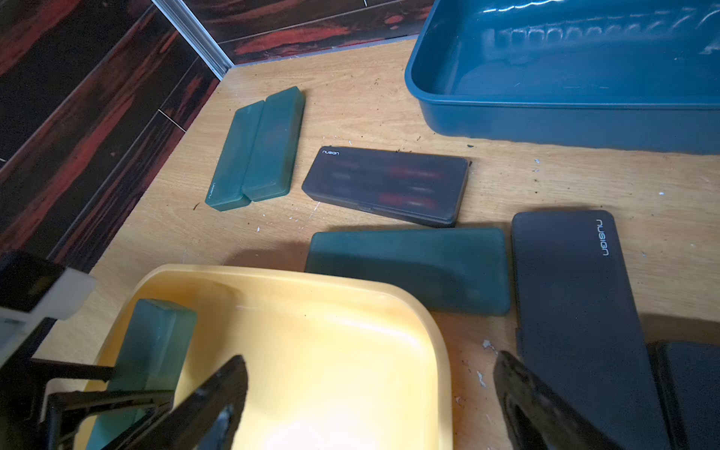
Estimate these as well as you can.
Checking: how far is the point at (359,74) from my camera right now in cm? Return JSON.
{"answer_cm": 43.3}
In the actual world, the point at (592,402) is how far from the point at (542,305) in cm? Return JSON.
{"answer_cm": 5.7}
Distance of the point at (542,305) from the lens in cm? Return JSON.
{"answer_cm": 18.5}
Compute the depth of the point at (592,402) in camera coordinates. In cm, please. Return JSON.
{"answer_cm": 15.6}
From where this photo was taken, how far away is the point at (239,44) in cm? Return JSON.
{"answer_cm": 61.2}
Quick one: depth of the point at (392,126) in cm? Return JSON.
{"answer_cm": 35.3}
the depth at the point at (446,54) in cm? Return JSON.
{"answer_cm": 34.3}
